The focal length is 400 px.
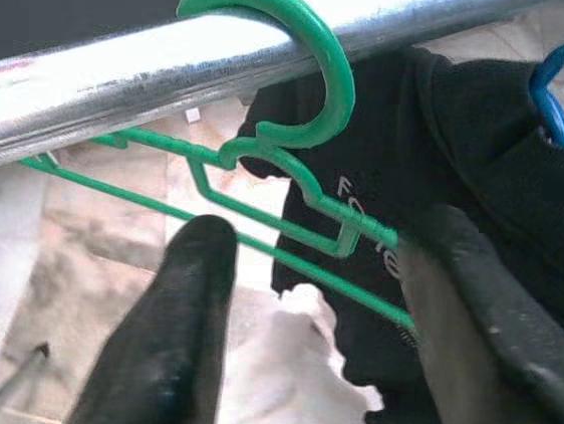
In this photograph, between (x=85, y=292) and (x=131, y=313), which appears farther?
(x=85, y=292)

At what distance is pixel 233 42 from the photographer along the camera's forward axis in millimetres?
91

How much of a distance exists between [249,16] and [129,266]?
0.94m

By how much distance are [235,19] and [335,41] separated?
23 mm

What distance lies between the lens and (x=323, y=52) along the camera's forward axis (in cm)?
9.6

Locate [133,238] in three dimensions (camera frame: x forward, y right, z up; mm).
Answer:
(993, -362, -65)

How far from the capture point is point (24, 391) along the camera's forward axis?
0.80 meters

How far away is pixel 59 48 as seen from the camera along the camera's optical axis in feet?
0.29

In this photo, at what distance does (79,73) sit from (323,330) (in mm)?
850

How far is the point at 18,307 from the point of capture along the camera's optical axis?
2.919ft

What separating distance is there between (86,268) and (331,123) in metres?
0.97

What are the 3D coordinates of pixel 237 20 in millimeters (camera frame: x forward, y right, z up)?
(91, -10, 43)

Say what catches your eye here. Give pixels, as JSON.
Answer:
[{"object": "green hanger", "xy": [306, 212]}]

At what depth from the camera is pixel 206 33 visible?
0.09m

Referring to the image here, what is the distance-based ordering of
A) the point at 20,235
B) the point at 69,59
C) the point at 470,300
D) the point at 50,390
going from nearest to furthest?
the point at 470,300
the point at 69,59
the point at 50,390
the point at 20,235

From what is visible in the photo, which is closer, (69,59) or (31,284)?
(69,59)

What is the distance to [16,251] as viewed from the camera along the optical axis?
966 millimetres

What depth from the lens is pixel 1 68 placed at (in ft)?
0.27
